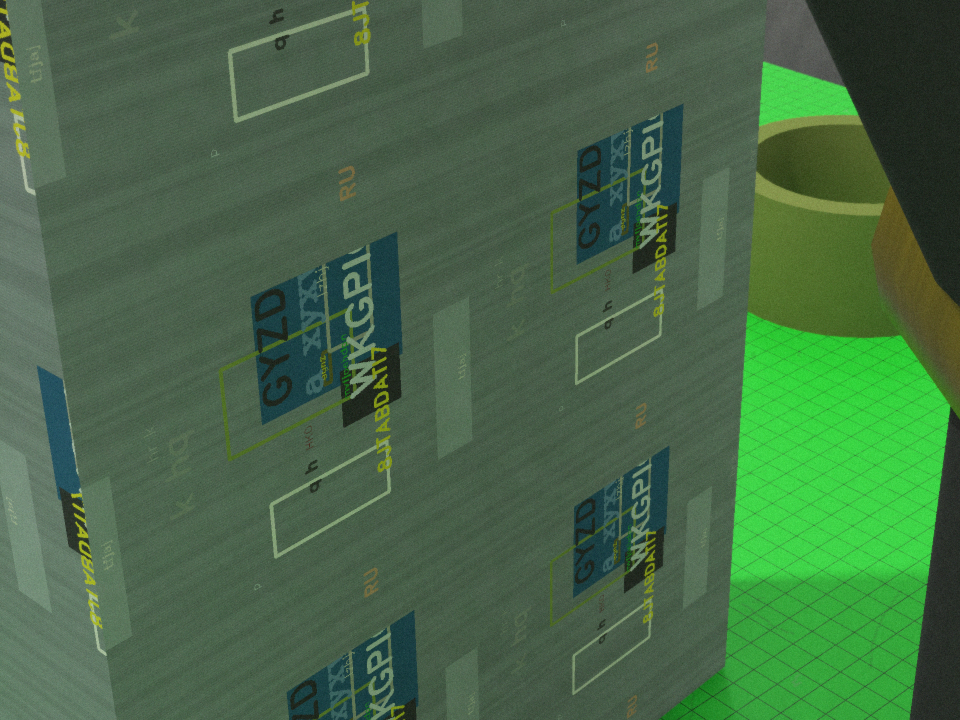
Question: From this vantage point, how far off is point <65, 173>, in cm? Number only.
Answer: 25.6

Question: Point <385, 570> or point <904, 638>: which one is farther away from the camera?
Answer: point <904, 638>

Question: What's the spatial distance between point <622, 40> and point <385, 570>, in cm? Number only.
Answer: 11.4

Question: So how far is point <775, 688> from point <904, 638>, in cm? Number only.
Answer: 4.3

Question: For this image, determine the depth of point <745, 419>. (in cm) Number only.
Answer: 57.9

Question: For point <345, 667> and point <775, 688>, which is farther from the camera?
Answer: point <775, 688>

